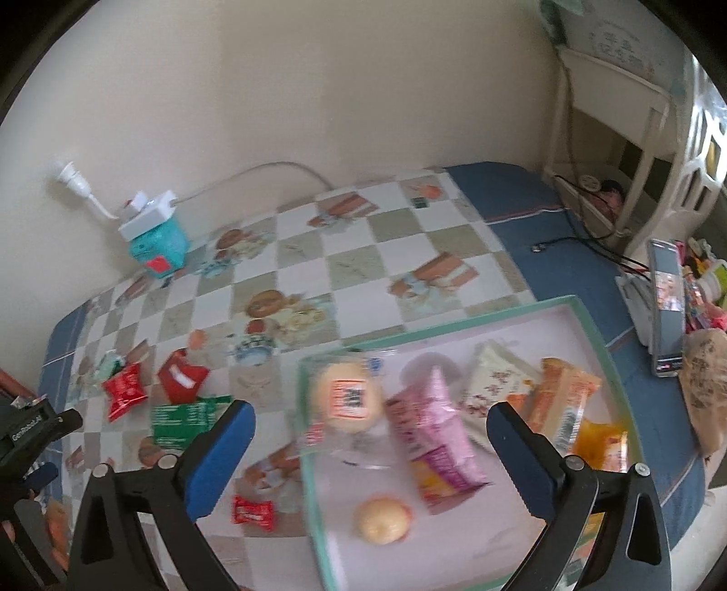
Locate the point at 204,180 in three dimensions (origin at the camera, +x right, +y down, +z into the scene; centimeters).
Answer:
(-25.9, -22.1, 34.7)

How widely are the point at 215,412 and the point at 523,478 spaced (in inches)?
10.81

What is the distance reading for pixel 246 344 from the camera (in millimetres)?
293

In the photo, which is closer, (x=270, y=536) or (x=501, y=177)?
(x=270, y=536)

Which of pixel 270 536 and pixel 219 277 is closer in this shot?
pixel 270 536

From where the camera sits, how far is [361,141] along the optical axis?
376mm

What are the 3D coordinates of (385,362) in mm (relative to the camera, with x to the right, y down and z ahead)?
(16, 39, 259)

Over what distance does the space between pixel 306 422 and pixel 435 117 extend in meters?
0.467

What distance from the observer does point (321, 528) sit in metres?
0.173

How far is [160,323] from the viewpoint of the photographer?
33.2 centimetres

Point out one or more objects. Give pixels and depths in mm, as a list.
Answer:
- small red candy (252, 512): 186 mm
- white packet (495, 380): 217 mm
- green-rimmed tray (595, 332): 212 mm
- round bun packet (348, 400): 195 mm
- pink packet (432, 432): 178 mm
- small bun (382, 521): 156 mm

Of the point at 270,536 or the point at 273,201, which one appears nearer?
the point at 270,536

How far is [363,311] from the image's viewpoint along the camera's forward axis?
295mm

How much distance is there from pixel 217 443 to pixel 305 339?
215mm

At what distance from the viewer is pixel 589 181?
0.408 meters

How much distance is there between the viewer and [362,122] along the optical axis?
35.0 centimetres

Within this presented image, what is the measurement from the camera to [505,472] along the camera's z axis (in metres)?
0.190

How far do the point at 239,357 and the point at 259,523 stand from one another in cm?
17.7
